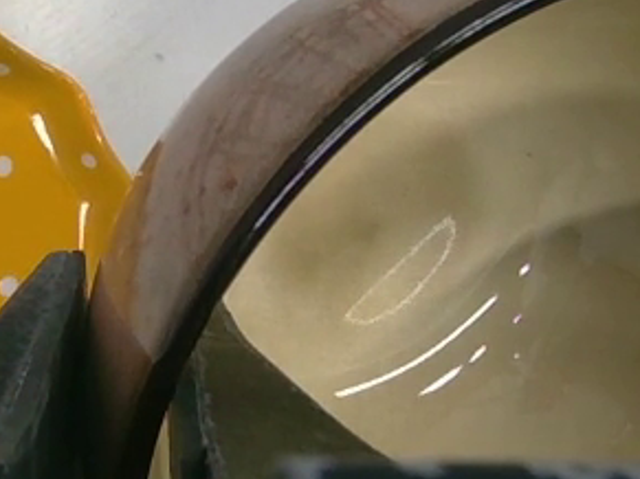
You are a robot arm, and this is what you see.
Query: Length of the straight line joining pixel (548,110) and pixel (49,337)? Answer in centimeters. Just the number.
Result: 9.8
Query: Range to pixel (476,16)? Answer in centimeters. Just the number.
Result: 9.2
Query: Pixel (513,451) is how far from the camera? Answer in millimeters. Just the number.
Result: 188
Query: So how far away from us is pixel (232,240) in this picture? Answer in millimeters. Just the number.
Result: 90
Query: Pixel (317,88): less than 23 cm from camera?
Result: Yes
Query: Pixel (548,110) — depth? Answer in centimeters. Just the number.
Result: 16.6
